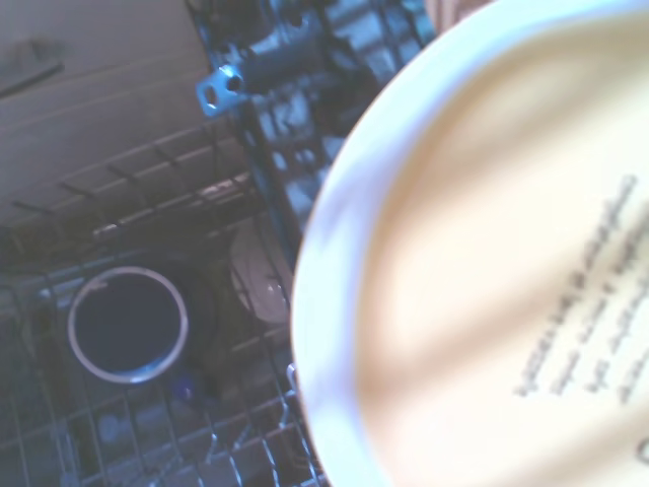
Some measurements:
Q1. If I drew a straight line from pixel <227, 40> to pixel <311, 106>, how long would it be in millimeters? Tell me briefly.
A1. It's about 65 millimetres.

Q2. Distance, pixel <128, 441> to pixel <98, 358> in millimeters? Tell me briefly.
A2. Roughly 132 millimetres in a straight line.

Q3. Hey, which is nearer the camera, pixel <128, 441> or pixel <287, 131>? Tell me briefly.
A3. That would be pixel <287, 131>.

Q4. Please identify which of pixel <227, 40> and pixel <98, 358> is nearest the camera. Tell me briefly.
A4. That's pixel <227, 40>.

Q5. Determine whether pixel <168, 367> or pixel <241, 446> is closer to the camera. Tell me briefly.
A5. Pixel <168, 367> is nearer the lens.

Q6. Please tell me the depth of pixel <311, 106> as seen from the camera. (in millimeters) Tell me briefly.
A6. Looks like 333 millimetres.

